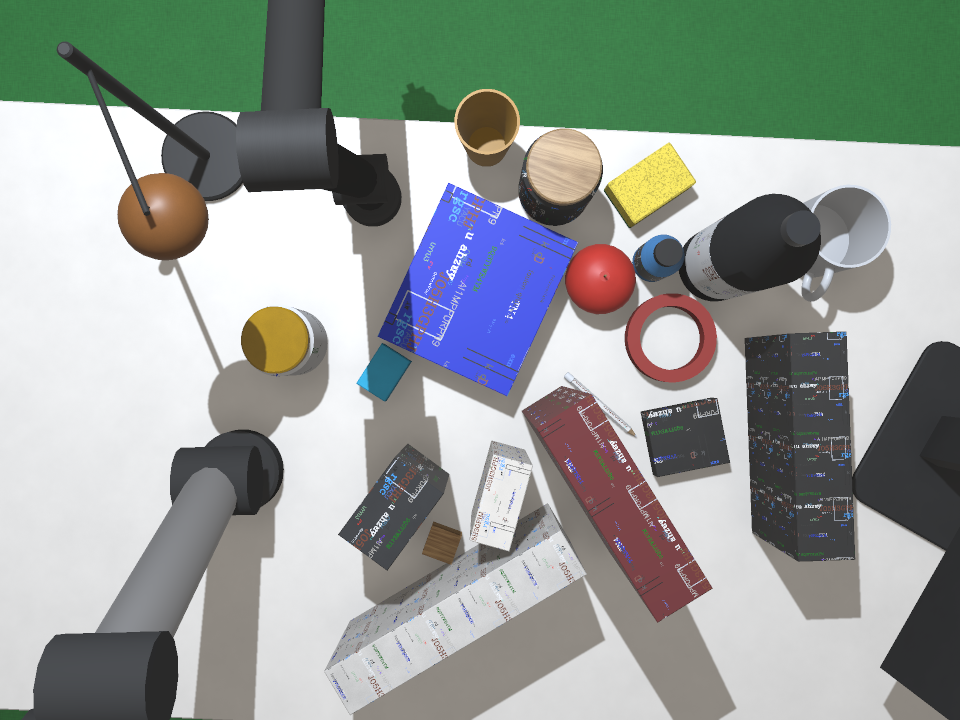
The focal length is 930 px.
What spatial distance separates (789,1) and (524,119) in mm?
622

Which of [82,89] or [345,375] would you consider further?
[82,89]

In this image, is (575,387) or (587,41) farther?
(587,41)

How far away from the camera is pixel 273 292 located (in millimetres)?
1128

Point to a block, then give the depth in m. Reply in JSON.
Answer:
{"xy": [442, 543], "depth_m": 1.098}

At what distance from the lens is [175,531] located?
866 mm

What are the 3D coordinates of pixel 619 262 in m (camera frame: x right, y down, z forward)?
(0.158, -0.111, 1.058)

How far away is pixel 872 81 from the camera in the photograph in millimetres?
2002

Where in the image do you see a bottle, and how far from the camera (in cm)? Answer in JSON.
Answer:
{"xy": [752, 249], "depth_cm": 87.1}

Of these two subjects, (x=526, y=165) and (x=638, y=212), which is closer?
(x=526, y=165)

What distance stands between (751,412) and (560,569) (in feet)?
1.08

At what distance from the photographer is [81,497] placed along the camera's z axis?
3.699ft

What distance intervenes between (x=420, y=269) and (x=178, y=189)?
0.37 m

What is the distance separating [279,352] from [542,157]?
350 millimetres

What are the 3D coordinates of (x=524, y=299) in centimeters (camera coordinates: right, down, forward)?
(5.1, -6.9, 106.6)

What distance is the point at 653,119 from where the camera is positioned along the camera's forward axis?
6.569 feet

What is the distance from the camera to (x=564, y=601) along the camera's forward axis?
1126mm

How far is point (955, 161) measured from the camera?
1128 mm

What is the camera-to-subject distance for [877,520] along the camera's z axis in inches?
44.33
